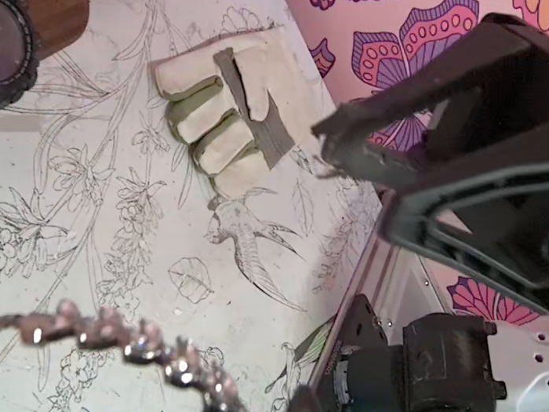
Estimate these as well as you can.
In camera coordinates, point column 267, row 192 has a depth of 540 millimetres.
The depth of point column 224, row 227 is 475 millimetres.
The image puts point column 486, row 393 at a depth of 459 millimetres.
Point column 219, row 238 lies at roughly 465 millimetres from the camera.
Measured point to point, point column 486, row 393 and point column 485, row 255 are 335 millimetres apart.
